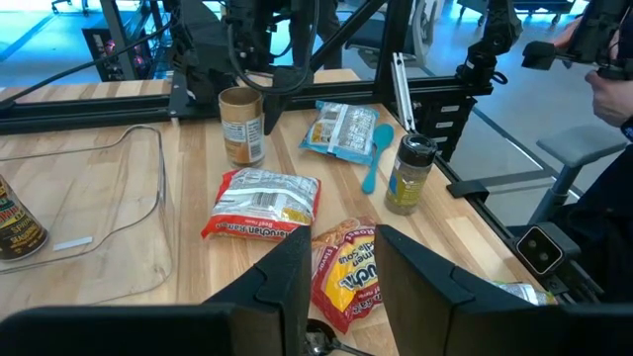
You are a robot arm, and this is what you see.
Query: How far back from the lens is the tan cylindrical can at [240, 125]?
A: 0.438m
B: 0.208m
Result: A
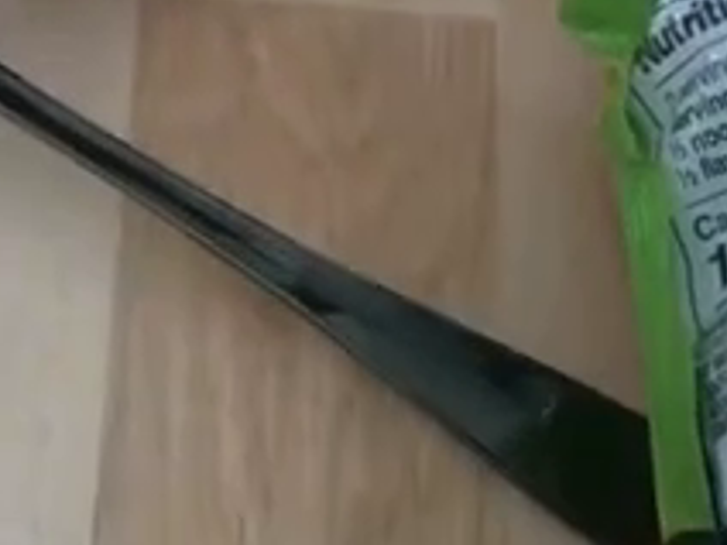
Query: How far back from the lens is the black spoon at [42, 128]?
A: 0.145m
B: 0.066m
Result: A
